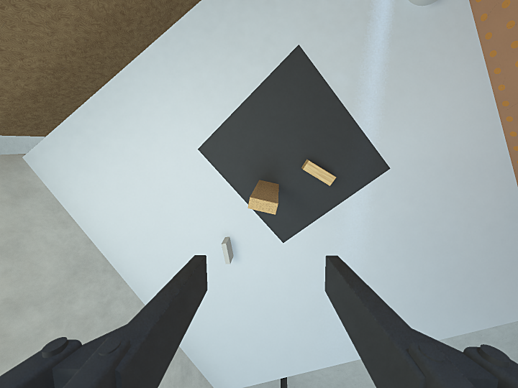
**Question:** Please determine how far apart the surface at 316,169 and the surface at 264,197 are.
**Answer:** 161 millimetres.

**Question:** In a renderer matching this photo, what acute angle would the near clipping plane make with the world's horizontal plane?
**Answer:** 17°.

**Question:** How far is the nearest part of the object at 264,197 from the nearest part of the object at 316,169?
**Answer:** 71 millimetres.

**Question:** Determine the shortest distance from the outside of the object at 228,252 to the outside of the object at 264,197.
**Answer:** 175 millimetres.

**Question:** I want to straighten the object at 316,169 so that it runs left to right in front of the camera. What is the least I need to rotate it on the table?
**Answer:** 30°.

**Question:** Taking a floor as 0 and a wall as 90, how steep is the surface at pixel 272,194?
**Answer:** 90°.

